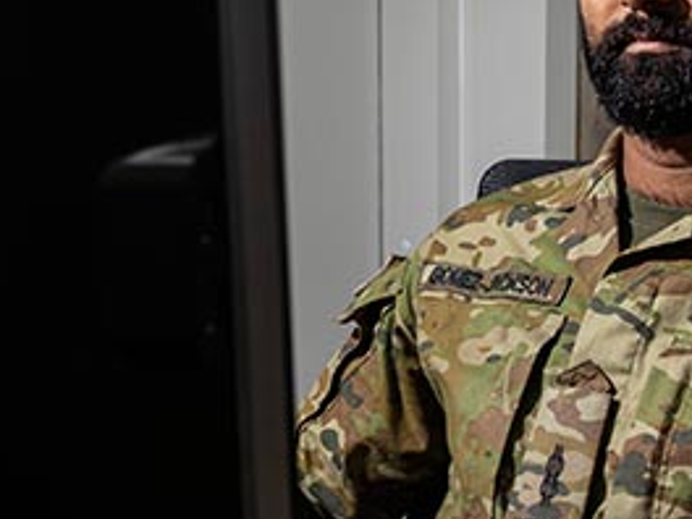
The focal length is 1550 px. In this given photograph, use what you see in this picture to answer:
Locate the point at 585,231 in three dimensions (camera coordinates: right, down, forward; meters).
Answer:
(0.23, -0.03, 1.50)

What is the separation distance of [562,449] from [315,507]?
267 mm

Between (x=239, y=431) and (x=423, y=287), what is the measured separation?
3.44 ft

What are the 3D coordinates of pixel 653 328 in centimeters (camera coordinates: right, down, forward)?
(27, 6, 137)

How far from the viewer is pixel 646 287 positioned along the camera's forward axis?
139 centimetres

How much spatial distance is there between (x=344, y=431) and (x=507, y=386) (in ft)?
0.59

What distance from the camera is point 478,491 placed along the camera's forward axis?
1.41m

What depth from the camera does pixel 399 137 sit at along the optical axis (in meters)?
2.71

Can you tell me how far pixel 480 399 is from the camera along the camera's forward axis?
1437 mm

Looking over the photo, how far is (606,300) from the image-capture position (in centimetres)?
141

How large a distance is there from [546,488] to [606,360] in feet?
0.42

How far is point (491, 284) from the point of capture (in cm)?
151

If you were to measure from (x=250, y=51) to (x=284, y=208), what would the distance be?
0.05 m

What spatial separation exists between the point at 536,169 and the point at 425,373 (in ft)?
0.98

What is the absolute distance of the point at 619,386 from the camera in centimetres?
135

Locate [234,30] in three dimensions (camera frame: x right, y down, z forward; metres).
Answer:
(-0.03, -0.07, 0.48)

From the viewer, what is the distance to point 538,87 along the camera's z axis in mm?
2496

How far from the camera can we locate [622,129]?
1555 mm
